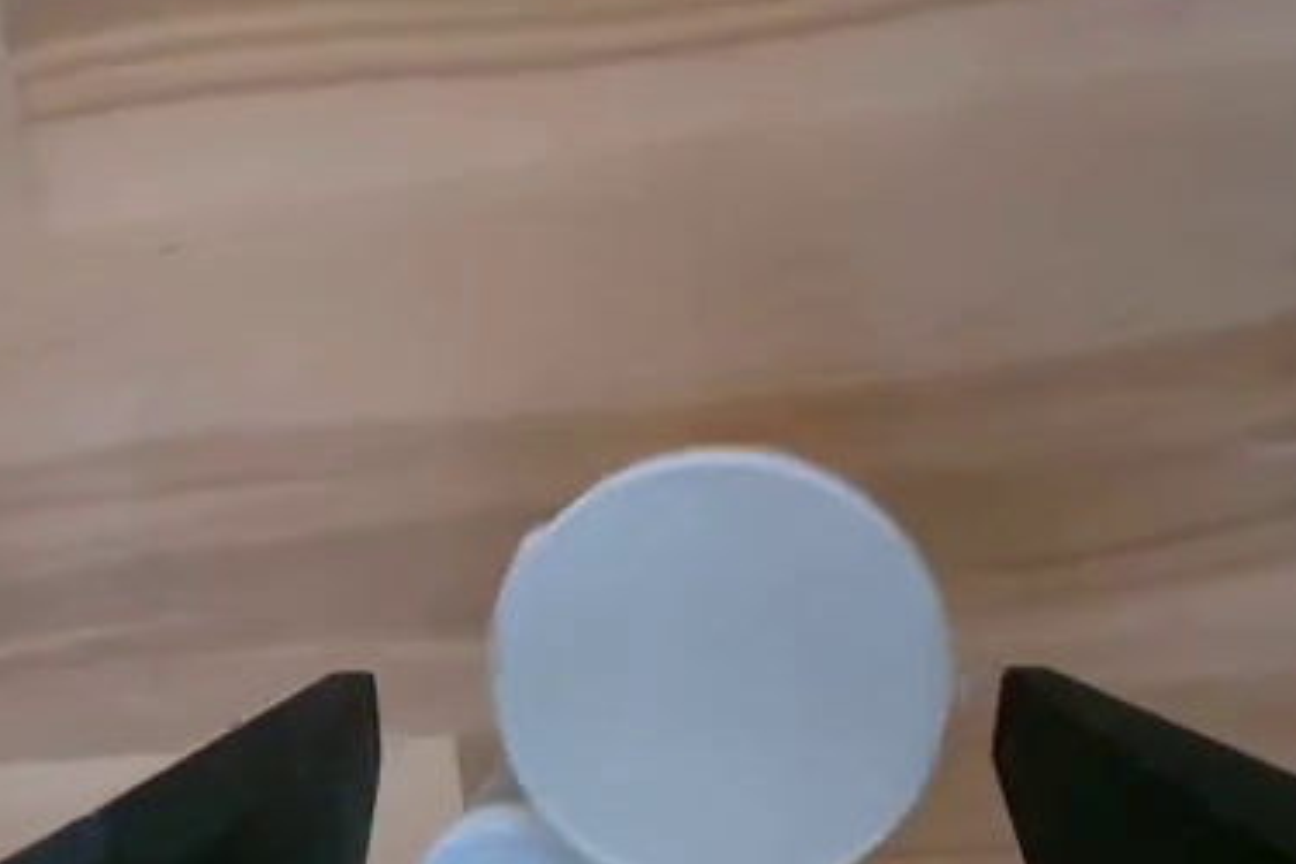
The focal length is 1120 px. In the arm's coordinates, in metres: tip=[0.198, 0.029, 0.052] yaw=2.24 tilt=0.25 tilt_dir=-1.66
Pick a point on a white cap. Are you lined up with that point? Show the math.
White cap: pixel (720, 724)
Spot straight below the gripper: (706, 710)
Gap right in the picture: about 0.002 m
Gap up in the picture: about 0.001 m
Picture right, in the arm's axes = (cos(yaw), sin(yaw)) = (cos(2.24), sin(2.24)) = (-0.620, 0.784)
Picture up, in the arm's axes = (-sin(yaw), cos(yaw)) = (-0.784, -0.620)
Move = gap right * picture right + gap up * picture up = 0.002 * (-0.620, 0.784) + 0.001 * (-0.784, -0.620) = (-0.002, 0.001) m
Target = tip + move = (0.198, 0.029) + (-0.002, 0.001) = (0.196, 0.030) m
Length of the move = sqrt((-0.002)^2 + 0.001^2) = 0.002 m
Lined up (within 0.02 m)? 0.002 < 0.02, so yes
